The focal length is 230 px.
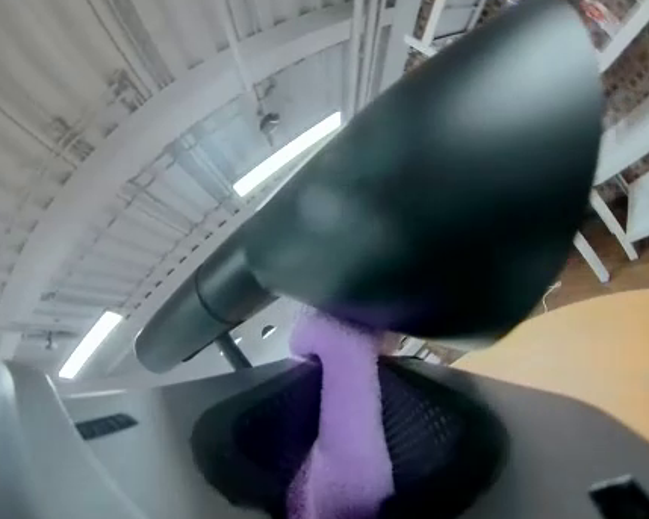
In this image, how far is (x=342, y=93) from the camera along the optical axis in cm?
235.8

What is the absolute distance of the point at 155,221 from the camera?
6.829 ft

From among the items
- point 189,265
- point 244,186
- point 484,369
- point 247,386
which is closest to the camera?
point 247,386

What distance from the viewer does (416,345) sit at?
2663 millimetres

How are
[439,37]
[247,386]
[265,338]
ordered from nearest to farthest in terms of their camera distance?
[247,386], [439,37], [265,338]

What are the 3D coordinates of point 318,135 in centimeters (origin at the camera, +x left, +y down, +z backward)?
(7.2, -111.3, -187.6)

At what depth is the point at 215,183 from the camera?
2304mm

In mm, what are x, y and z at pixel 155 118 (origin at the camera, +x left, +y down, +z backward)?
(1103, -858, -1127)

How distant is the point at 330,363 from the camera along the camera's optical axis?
3.97 inches

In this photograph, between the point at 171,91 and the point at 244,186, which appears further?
the point at 244,186

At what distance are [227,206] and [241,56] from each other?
6.235 ft

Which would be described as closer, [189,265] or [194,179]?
[194,179]

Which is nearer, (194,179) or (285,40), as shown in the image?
(285,40)

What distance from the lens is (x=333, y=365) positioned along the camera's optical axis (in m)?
0.10

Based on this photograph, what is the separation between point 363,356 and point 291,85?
250.6 cm

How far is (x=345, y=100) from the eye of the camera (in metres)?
2.50

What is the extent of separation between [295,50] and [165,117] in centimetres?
100.3

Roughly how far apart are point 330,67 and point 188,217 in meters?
2.26

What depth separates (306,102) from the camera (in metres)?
2.17

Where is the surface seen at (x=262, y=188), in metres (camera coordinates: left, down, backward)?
(0.848, -0.946, -2.948)

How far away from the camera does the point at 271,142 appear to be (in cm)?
190.4

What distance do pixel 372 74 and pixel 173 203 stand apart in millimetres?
2426

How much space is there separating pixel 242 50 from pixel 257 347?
5.92 metres
